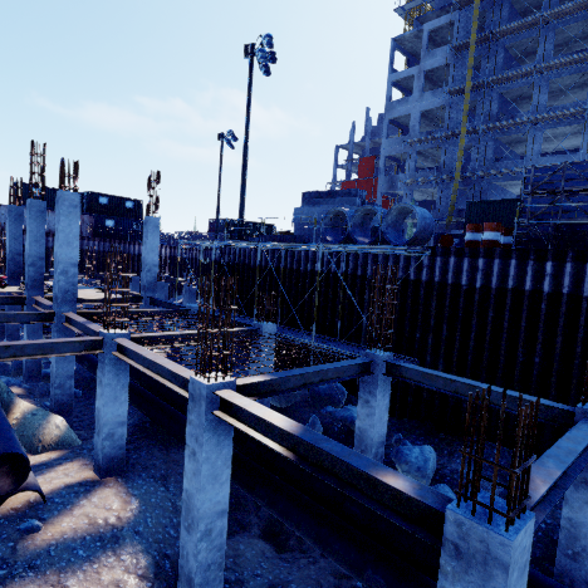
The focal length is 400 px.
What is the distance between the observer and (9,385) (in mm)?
18960

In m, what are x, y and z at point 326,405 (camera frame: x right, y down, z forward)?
(1.29, 4.29, 15.36)

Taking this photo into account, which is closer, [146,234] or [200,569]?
[200,569]

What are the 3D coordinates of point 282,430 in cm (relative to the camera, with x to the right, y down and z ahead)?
(-15, 200, 589)

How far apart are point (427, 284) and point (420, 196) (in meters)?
36.4

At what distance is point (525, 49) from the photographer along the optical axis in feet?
117

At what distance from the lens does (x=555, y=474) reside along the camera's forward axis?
4717mm

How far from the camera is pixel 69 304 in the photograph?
48.0ft

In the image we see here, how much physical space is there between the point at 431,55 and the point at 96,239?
128 ft

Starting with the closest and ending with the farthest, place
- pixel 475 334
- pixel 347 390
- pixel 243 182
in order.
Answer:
pixel 475 334, pixel 347 390, pixel 243 182

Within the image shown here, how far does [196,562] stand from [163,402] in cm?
725

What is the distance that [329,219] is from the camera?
18868mm

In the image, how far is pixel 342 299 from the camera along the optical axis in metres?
17.0

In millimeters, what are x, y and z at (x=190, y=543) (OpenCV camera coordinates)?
(-1837, 4502, 7340)

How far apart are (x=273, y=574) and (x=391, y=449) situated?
17.3 ft

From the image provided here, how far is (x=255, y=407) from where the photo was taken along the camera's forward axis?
6412 millimetres

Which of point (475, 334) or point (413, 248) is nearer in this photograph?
point (475, 334)

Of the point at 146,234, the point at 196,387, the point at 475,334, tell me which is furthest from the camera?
the point at 146,234

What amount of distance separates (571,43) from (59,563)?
47.4m

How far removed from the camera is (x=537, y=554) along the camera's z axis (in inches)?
335

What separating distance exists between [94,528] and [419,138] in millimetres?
40213

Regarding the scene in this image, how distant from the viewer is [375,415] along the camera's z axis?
10389 mm
